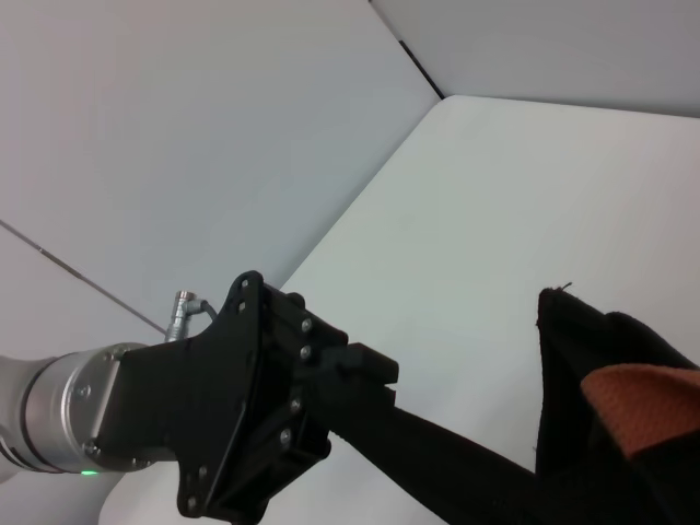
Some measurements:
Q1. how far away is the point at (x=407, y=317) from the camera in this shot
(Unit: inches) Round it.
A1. The camera is 22 inches from the point at (x=407, y=317).

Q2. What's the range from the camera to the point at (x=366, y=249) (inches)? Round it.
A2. Its depth is about 26 inches.

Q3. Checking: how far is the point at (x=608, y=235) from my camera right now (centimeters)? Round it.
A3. It's roughly 48 centimeters from the lens.

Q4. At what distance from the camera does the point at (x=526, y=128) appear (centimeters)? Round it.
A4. Approximately 62 centimeters.

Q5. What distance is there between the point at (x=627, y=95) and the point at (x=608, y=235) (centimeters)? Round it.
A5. About 14 centimeters, straight-line.

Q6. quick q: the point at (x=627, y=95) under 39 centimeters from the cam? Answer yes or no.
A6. No

